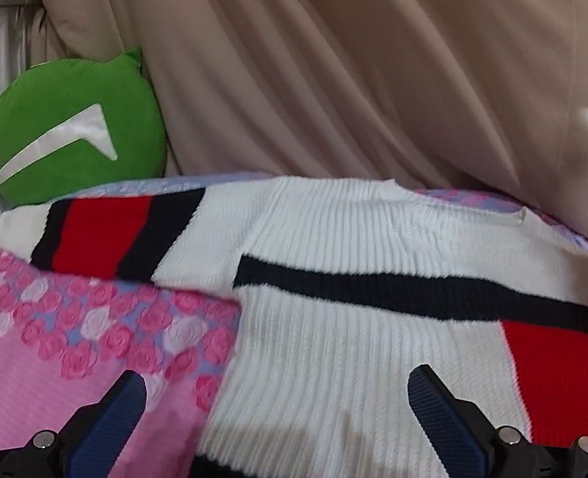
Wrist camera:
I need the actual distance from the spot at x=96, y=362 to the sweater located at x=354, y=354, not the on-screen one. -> Approx. 19.5 cm
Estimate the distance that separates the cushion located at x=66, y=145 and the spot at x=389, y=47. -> Approx. 48.5 cm
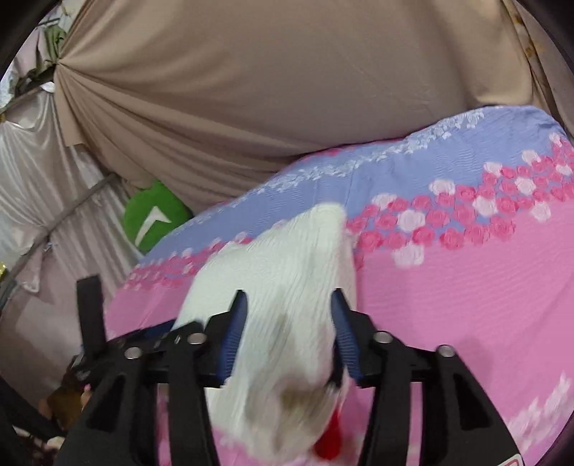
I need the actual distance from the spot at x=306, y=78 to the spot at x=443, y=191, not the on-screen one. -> Approx. 33.4 cm
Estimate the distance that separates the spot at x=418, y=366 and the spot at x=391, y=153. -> Approx. 39.2 cm
